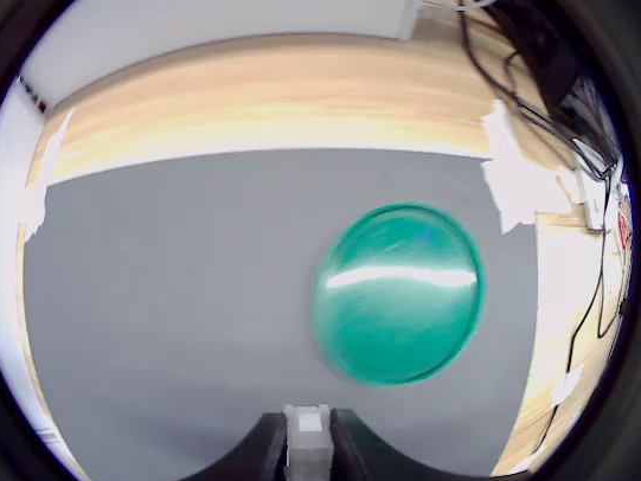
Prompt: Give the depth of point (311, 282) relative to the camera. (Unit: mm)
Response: 156 mm.

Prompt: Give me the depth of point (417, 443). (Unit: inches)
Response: 5.4 in.

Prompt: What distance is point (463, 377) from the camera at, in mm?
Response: 145 mm.

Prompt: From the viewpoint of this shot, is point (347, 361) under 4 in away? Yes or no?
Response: No.

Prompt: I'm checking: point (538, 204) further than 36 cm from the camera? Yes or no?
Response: No.

